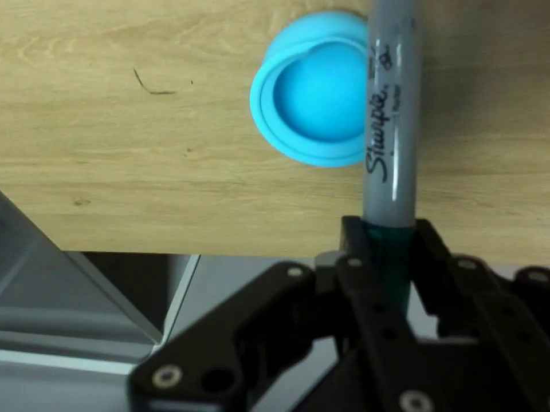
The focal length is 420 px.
the point at (129,353) range from camera:
37.5 inches
measured depth of the point at (90,118):
17.3 inches
the point at (533,209) vs the grey marker at (391,126) closest:
the grey marker at (391,126)
the grey marker at (391,126) to the point at (315,274) dist:
2.4 inches
